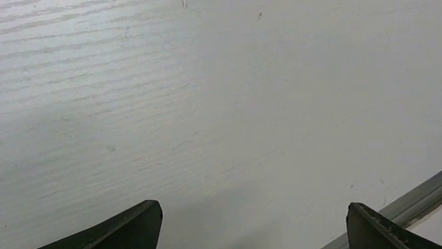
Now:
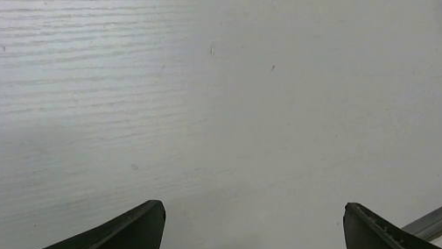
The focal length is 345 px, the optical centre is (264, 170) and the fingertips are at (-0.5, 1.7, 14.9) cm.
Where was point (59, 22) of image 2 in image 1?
out of view
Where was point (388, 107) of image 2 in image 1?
[398, 49]
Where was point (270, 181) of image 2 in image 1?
[271, 147]
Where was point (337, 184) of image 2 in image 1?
[347, 142]
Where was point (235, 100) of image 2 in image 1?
[219, 59]
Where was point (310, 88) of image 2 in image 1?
[306, 35]
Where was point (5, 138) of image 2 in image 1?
out of view
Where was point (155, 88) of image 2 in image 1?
[121, 54]
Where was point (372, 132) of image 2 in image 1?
[382, 80]
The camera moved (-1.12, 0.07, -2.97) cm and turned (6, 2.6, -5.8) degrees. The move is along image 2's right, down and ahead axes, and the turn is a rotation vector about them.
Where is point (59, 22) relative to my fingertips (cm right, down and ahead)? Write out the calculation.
Match in image 1: out of view, so can't triangulate
Depth by eye ≈ 19.1 cm
Right of the camera ≈ -11.6 cm
Down from the camera ≈ -8.3 cm
From the fingertips = (right, down, depth) − fingertips = (-11.6, -8.3, 19.1) − (-0.5, 1.7, 14.9) = (-11.1, -10.0, 4.2) cm
If I closed now, would that point be between the fingertips? no
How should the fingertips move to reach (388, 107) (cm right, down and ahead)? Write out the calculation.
Match in image 1: (398, 49)
Lens distortion: small
With the camera's turn undone = (398, 49) rotated by (-6, -2.6, 5.8) degrees = (386, 102)
Disparity in y = 102 − 107 = -5 px, too small to triangulate
Depth by eye ≈ 35.0 cm
Right of the camera = (x − centre x) × depth / focal length = (388 − 264) × 35.0 / 345 = 12.6 cm
Down from the camera = (y − centre y) × depth / focal length = (107 − 170) × 35.0 / 345 = -6.4 cm
From the fingertips = (right, down, depth) − fingertips = (12.6, -6.4, 35.0) − (-0.5, 1.7, 14.9) = (13.1, -8.1, 20.1) cm
If I closed now, would that point be between the fingertips? no
